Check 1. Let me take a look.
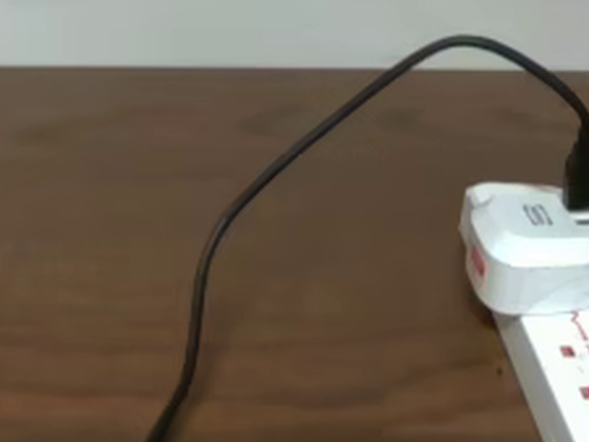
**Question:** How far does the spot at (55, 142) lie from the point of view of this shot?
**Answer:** 517 millimetres

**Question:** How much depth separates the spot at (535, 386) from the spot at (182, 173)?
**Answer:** 156 millimetres

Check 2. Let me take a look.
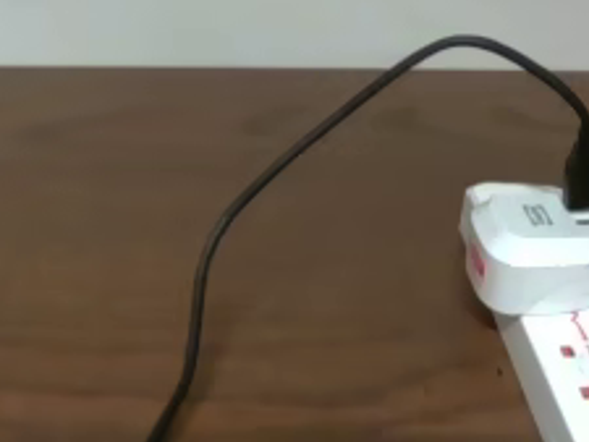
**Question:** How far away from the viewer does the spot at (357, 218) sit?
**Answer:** 453 millimetres

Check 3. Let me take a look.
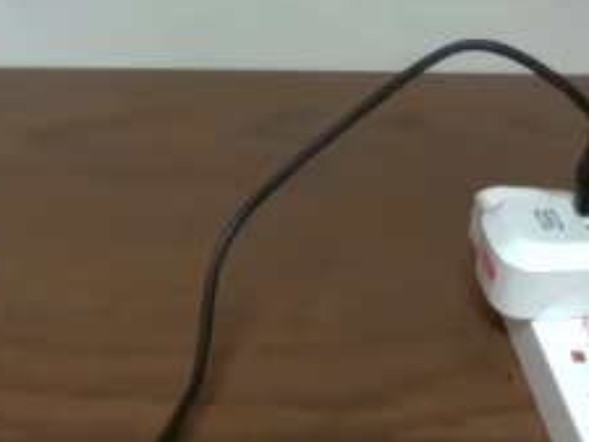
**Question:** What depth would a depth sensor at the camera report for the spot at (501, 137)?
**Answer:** 539 millimetres

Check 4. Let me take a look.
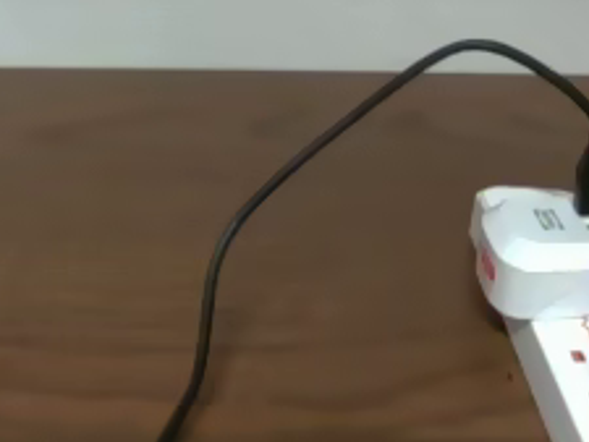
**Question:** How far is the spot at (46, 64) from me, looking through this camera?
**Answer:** 615 millimetres

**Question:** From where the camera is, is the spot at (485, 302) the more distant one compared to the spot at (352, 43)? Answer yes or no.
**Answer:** No

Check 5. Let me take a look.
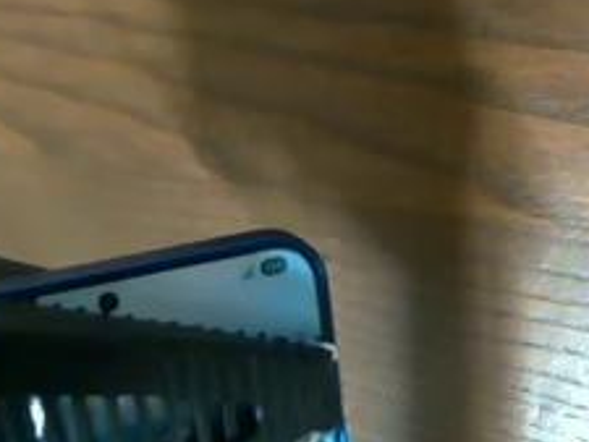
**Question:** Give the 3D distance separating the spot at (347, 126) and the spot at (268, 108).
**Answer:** 26 millimetres

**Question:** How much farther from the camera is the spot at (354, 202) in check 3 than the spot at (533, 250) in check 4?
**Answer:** 131 millimetres

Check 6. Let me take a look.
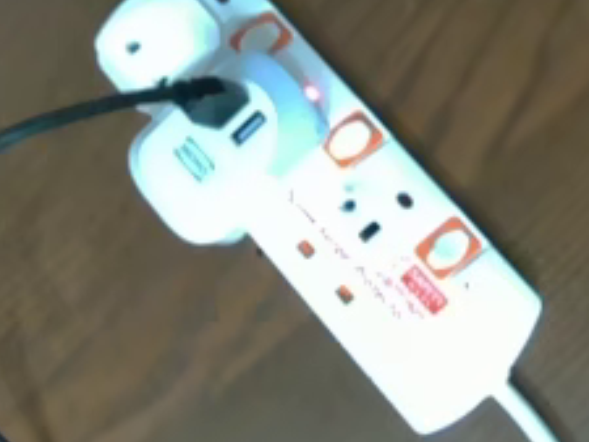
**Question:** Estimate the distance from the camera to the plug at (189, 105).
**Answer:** 294 millimetres

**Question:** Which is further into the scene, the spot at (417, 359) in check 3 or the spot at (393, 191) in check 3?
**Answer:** The spot at (393, 191) in check 3

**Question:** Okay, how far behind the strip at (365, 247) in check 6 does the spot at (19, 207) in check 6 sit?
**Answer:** 61 millimetres

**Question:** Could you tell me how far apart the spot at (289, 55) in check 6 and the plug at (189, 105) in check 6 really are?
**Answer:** 55 millimetres

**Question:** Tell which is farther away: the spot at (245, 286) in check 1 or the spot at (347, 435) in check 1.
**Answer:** The spot at (245, 286) in check 1

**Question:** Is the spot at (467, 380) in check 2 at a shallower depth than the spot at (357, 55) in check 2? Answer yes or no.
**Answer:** Yes

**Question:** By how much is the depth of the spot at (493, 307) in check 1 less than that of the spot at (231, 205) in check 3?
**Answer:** 110 millimetres

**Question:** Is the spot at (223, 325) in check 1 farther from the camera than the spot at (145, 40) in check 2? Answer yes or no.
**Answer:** No

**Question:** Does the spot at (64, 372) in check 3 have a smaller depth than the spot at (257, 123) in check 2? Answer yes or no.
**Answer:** Yes

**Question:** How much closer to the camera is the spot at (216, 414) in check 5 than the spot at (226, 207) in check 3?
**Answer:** 324 millimetres

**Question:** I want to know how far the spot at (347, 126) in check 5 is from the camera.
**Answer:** 202 millimetres

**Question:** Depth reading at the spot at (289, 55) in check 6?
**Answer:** 330 millimetres

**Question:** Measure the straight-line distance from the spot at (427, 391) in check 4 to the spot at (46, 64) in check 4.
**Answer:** 400 millimetres

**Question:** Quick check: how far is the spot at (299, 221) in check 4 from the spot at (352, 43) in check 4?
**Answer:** 206 millimetres

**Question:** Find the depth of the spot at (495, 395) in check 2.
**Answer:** 345 millimetres

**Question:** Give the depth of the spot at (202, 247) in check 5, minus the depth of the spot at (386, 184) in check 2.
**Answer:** -341 millimetres

